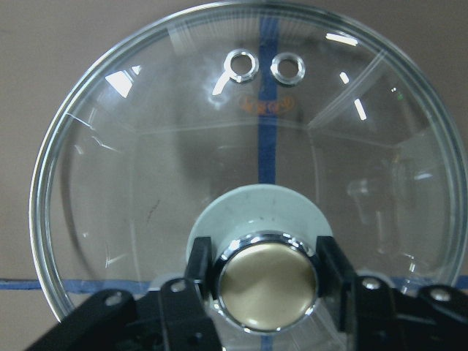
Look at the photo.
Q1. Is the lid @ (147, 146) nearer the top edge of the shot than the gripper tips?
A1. yes

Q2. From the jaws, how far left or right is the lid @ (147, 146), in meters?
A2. left by 0.06 m

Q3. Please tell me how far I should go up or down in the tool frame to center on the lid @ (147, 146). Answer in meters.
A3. up by 0.05 m

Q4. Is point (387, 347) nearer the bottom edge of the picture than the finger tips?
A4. yes

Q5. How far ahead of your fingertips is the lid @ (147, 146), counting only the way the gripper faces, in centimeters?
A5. 4 cm

